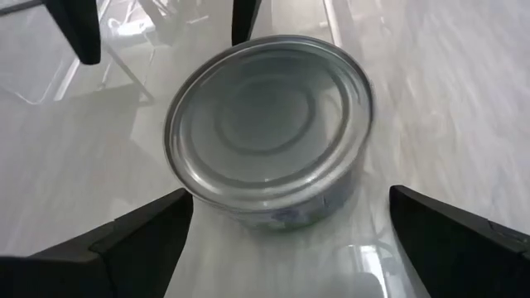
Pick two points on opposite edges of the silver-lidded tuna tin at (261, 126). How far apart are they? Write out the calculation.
Real size: about 7.2 cm
Endpoints: (172, 101), (357, 153)
Apparent size = sqrt((357 - 172)^2 + (153 - 101)^2) = 192 px
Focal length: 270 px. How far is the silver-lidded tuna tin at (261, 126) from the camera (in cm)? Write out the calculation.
Depth = focal length * real size / apparent size = 270 * 7.2 / 192 = 10.1 cm
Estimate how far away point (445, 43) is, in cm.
13.3
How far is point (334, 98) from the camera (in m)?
0.10
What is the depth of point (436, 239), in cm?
8.1
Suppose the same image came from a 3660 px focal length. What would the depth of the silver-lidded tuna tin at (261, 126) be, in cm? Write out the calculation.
Depth = focal length * real size / apparent size = 3660 * 7.2 / 192 = 137.2 cm
